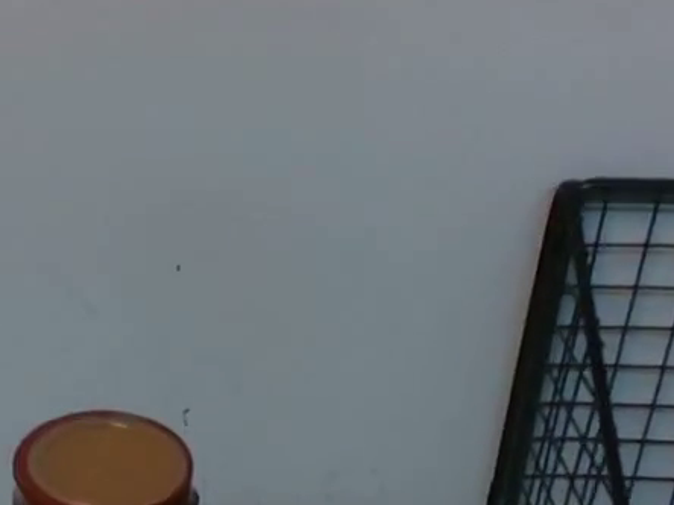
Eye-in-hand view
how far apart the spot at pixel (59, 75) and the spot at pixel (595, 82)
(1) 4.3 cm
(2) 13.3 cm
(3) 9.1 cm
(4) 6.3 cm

2

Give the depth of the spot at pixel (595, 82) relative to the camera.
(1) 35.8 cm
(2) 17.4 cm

1

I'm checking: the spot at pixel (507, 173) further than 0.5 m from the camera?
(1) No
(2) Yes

1

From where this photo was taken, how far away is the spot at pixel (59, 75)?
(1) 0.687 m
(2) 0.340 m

2

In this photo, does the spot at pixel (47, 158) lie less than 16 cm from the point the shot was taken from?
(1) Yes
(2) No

2

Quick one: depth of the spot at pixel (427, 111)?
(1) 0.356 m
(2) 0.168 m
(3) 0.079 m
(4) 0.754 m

1

